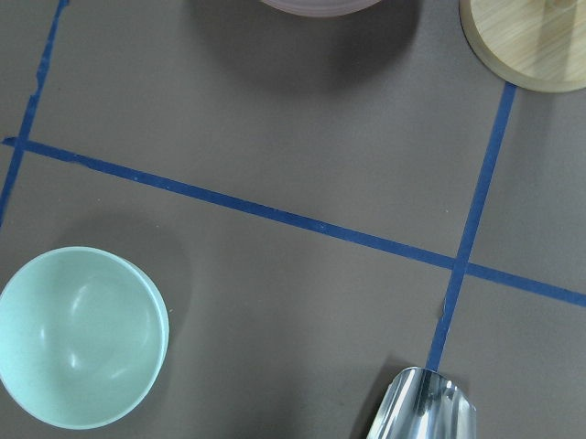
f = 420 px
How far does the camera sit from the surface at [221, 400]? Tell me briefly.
I'd estimate 35.9 centimetres.
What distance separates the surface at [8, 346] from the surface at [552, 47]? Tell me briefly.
Close to 49.4 centimetres.
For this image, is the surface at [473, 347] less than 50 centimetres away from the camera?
yes
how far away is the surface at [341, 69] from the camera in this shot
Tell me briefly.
About 36.2 centimetres.
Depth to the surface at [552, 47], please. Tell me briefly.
Depth: 34.0 centimetres.
